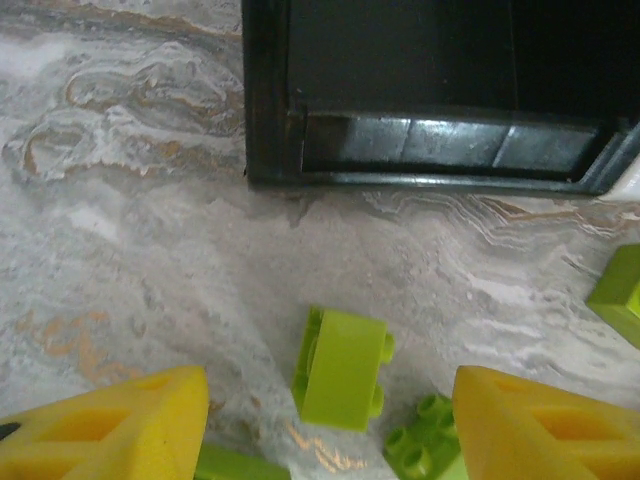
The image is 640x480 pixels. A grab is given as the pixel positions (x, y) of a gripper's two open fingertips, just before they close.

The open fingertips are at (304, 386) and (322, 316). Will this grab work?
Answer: No

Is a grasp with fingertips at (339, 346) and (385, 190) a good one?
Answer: No

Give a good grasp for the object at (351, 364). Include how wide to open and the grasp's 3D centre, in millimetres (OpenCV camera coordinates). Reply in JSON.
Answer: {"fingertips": [[254, 345], [416, 356]], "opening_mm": 56, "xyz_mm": [5, 38, 133]}

